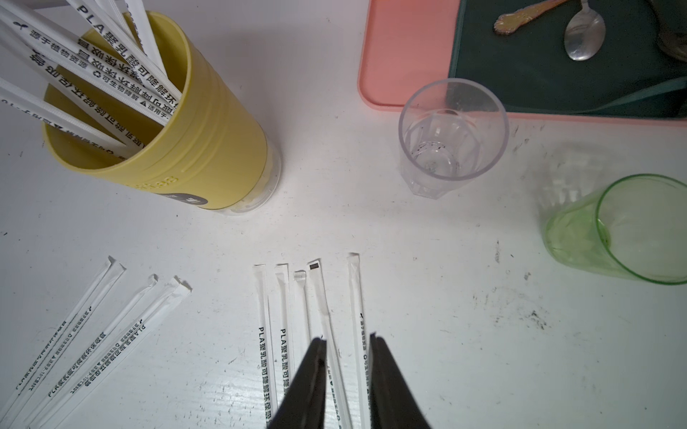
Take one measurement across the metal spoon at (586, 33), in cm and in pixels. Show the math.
Real span: about 4.2 cm
Endpoints: (568, 23), (602, 42)
Span in pixels = sqrt((602 - 568)^2 + (42 - 23)^2) = 39 px
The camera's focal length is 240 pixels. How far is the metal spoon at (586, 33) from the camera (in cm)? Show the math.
Depth = focal length * real span / span in pixels = 240 * 4.2 / 39 = 25.8 cm
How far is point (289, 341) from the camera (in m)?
0.263
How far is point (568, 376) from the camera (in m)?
0.223
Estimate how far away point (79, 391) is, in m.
0.285
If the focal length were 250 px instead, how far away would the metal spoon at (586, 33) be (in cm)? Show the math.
Depth = focal length * real span / span in pixels = 250 * 4.2 / 39 = 26.9 cm
